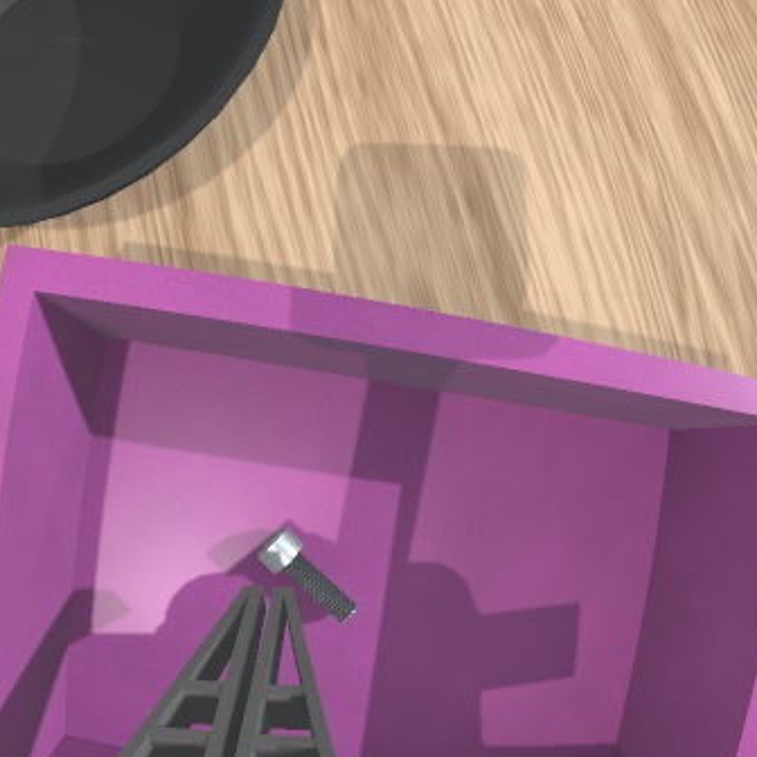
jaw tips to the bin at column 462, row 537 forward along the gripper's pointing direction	0.031 m
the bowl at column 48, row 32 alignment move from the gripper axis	left by 0.067 m, up by 0.117 m
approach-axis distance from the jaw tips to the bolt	0.018 m
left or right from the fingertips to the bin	right
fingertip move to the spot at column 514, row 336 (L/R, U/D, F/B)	right by 0.043 m, up by 0.049 m, forward by 0.005 m
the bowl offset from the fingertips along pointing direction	0.072 m
